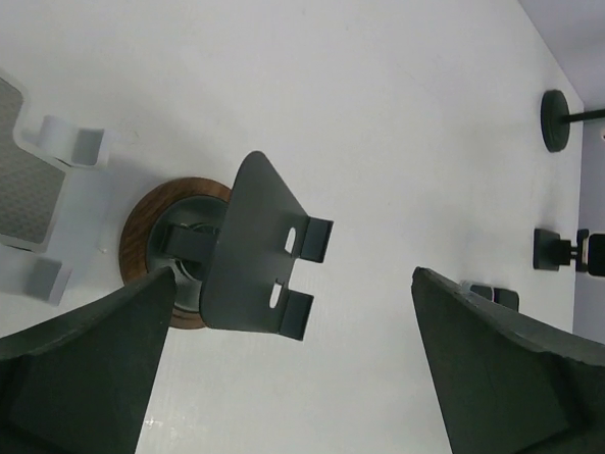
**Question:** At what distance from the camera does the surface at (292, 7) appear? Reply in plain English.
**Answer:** Measured from the camera, the surface at (292, 7) is 0.306 m away.

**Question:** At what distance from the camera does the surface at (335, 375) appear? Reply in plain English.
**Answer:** Measured from the camera, the surface at (335, 375) is 0.334 m away.

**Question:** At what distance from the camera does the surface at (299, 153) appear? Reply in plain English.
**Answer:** Measured from the camera, the surface at (299, 153) is 0.309 m away.

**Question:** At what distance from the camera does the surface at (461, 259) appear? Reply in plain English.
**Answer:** Measured from the camera, the surface at (461, 259) is 0.487 m away.

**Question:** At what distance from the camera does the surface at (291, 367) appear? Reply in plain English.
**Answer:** Measured from the camera, the surface at (291, 367) is 0.301 m away.

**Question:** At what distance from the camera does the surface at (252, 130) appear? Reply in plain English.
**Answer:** Measured from the camera, the surface at (252, 130) is 0.280 m away.

